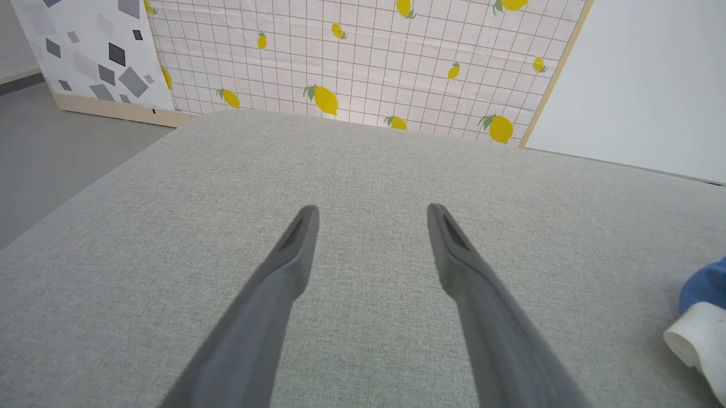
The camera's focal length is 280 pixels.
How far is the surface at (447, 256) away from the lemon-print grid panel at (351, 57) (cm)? 86.7 centimetres
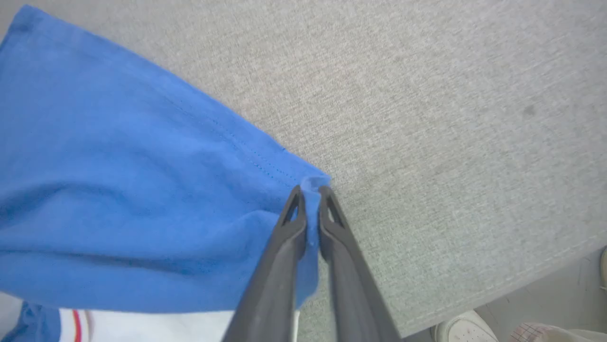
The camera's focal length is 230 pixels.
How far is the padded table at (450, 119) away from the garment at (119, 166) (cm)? 19.3 centimetres
